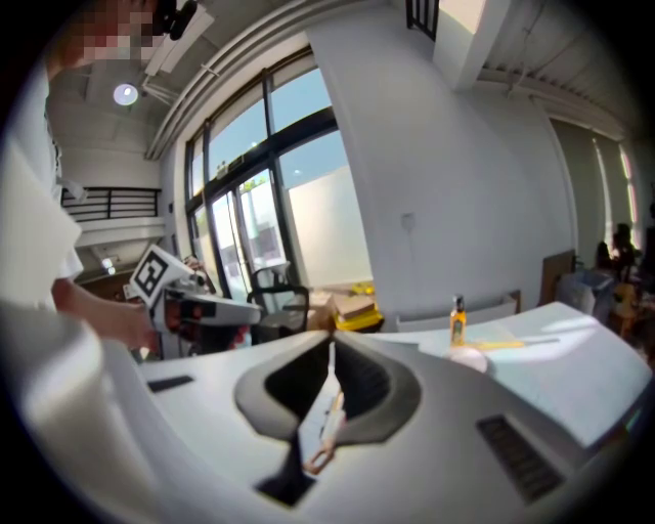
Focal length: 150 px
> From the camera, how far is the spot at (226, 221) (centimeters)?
208
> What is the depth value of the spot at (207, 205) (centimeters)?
212
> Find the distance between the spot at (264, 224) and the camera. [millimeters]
1840
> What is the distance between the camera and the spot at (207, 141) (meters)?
2.08
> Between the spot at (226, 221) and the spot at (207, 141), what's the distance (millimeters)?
1858
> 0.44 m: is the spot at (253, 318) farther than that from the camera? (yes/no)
no
